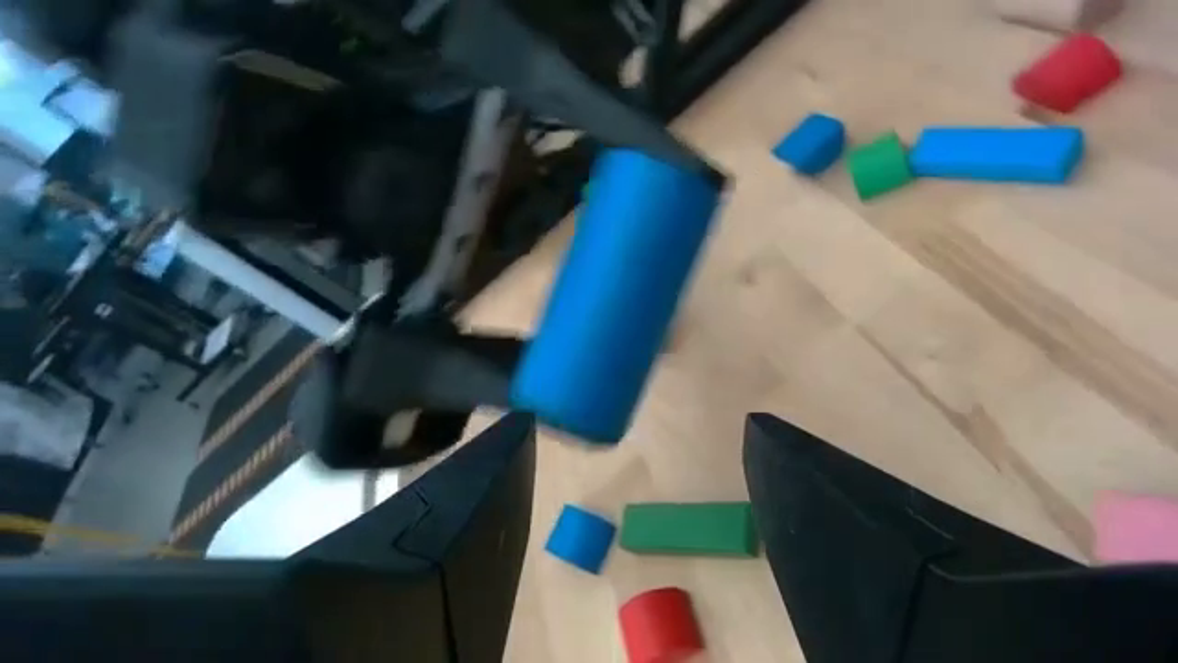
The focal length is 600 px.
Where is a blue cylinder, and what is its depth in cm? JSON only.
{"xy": [645, 221], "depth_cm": 12.8}
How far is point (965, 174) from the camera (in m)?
0.32
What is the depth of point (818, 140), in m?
0.38
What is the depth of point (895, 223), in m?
0.34
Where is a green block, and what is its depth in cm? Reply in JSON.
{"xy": [709, 527], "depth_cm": 29.4}
